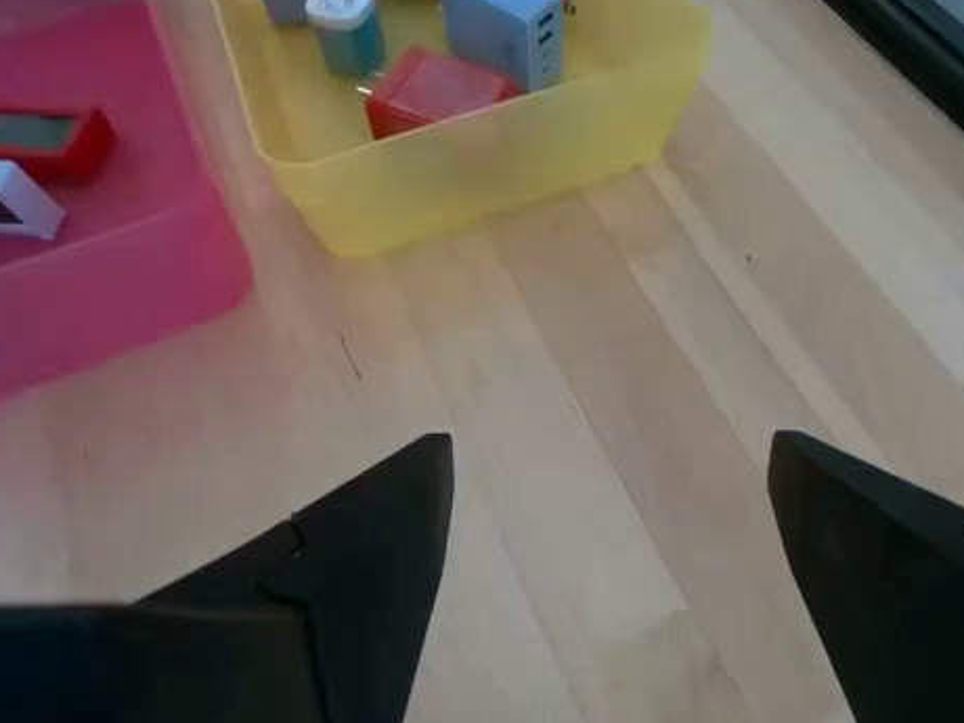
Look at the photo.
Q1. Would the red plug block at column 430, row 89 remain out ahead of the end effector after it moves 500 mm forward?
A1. No.

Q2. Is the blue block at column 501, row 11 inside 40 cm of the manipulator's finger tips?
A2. Yes.

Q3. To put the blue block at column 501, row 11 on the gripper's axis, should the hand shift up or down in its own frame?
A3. Up.

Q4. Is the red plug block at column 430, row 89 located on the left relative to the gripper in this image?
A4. Yes.

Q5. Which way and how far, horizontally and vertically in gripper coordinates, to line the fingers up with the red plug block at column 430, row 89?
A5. Left by 69 mm, up by 58 mm.

